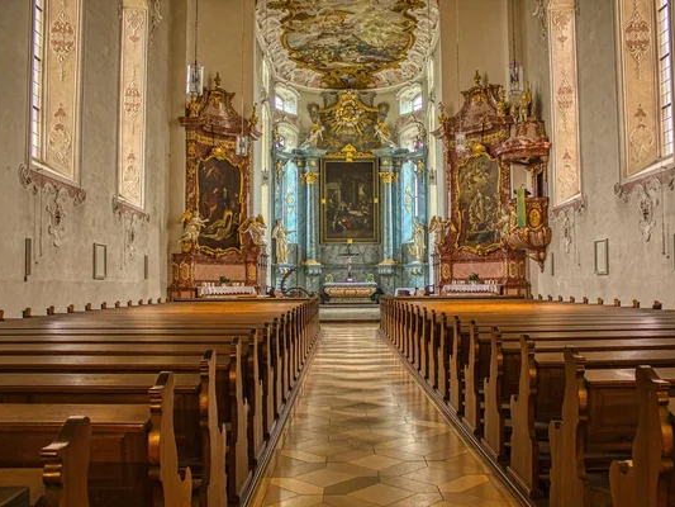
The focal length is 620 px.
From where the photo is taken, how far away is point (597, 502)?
253 cm

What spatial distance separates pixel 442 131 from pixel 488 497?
1457 centimetres

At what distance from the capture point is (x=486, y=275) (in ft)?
51.8

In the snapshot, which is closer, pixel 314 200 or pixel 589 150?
pixel 589 150

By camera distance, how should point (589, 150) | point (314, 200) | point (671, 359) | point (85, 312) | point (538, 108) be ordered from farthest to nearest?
point (314, 200) → point (538, 108) → point (589, 150) → point (85, 312) → point (671, 359)

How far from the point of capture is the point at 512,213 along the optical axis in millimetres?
13414

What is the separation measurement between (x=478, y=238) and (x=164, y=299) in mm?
8077

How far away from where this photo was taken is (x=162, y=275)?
14891 millimetres

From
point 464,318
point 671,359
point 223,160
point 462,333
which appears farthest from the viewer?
point 223,160

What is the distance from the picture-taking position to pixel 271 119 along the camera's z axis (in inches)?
888

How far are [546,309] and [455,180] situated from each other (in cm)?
890

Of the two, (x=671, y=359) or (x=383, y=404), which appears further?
(x=383, y=404)

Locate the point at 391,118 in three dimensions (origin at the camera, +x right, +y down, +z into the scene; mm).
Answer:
(2191, -5421, 24955)

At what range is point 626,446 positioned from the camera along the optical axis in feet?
9.05

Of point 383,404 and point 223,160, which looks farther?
point 223,160

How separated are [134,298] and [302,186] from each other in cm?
1266

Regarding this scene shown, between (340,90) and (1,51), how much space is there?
18446mm

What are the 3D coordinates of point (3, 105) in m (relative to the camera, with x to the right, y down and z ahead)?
(-3.92, -1.73, 7.40)

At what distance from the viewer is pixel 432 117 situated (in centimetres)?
2076

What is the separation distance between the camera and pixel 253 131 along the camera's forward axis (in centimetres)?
1695

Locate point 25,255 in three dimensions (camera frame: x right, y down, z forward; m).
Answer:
(-3.93, 0.02, 7.95)

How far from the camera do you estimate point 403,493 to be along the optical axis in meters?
3.46

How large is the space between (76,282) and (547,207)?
9202 millimetres
